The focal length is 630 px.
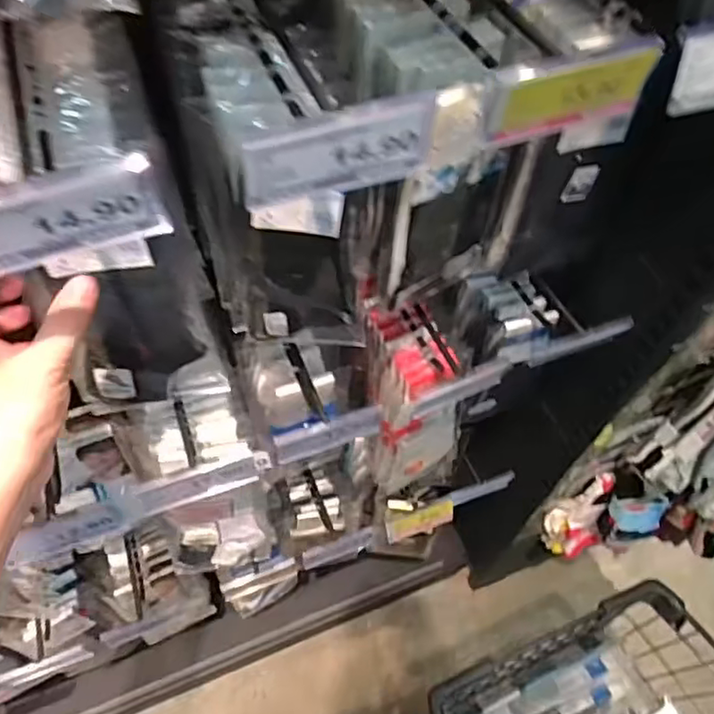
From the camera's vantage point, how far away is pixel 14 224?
0.28m

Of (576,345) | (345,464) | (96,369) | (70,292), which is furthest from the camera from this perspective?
(345,464)

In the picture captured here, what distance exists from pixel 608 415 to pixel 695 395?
9.8cm

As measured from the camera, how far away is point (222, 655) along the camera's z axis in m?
1.15

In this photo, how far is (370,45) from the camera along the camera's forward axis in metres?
0.46

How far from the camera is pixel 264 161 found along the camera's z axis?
0.30 meters

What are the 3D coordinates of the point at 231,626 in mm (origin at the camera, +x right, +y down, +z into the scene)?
(-230, 495, 1155)

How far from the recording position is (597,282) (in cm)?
63.7

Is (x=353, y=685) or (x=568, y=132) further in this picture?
(x=353, y=685)

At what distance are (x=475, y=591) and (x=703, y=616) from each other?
47.5cm

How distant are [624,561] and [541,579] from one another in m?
0.18

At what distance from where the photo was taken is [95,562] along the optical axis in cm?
85.0

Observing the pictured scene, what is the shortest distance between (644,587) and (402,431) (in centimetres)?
32.2

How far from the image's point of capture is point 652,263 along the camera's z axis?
0.58 m

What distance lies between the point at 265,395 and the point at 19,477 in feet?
1.10

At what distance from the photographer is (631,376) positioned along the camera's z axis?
64.9cm

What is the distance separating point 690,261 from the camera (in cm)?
54.0

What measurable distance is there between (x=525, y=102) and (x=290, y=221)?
18.0cm

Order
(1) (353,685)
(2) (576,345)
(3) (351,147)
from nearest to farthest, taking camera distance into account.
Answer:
(3) (351,147) < (2) (576,345) < (1) (353,685)

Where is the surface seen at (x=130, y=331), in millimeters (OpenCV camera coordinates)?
(-166, -19, 463)

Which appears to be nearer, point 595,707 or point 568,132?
point 568,132

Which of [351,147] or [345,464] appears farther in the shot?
[345,464]

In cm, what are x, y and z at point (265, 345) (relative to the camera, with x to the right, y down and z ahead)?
(-9.6, -1.2, 66.4)
